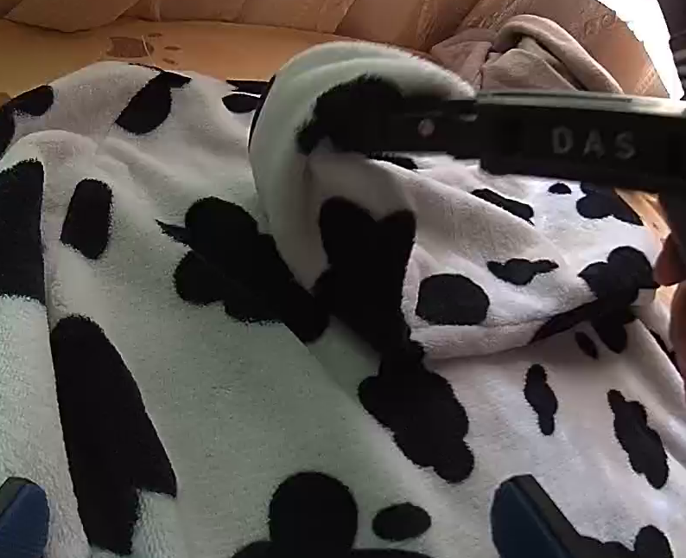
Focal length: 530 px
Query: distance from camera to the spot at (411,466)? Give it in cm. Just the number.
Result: 18
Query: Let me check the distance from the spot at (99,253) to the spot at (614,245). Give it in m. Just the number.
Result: 0.28
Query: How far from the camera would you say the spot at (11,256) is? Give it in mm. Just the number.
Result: 151
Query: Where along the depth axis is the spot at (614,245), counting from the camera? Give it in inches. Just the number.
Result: 11
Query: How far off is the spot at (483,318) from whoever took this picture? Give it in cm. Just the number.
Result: 23
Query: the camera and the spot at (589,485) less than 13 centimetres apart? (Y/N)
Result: N
